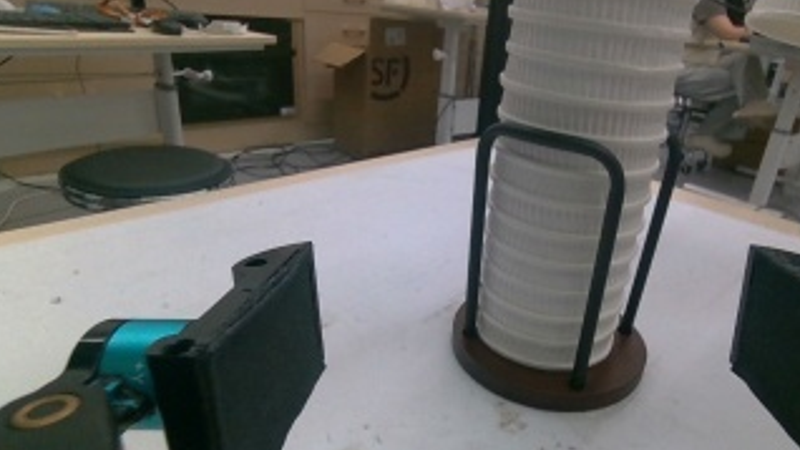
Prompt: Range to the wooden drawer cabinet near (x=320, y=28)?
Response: 271.6cm

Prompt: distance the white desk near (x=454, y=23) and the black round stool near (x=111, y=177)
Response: 149.2cm

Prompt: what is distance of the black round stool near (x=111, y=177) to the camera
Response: 105.8cm

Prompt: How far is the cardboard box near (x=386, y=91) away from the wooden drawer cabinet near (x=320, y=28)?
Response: 52.0cm

